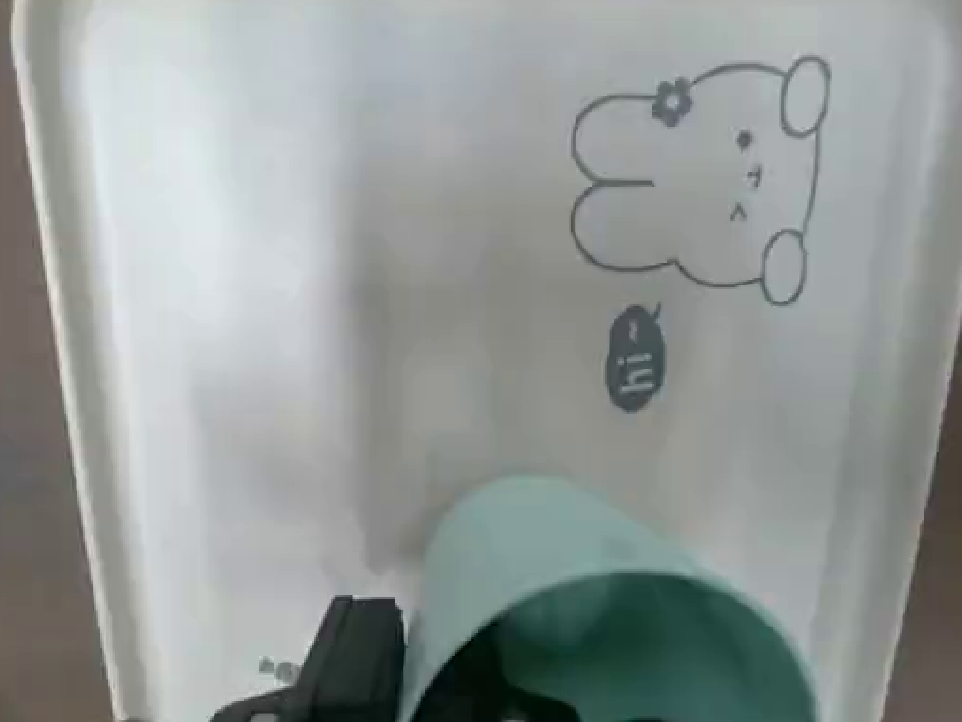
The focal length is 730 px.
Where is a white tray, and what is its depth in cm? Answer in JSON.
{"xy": [314, 171], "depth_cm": 17.3}
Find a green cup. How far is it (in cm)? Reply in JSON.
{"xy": [617, 630], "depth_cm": 19.3}
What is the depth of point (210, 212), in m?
0.174
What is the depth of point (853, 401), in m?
0.199
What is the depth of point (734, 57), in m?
0.172
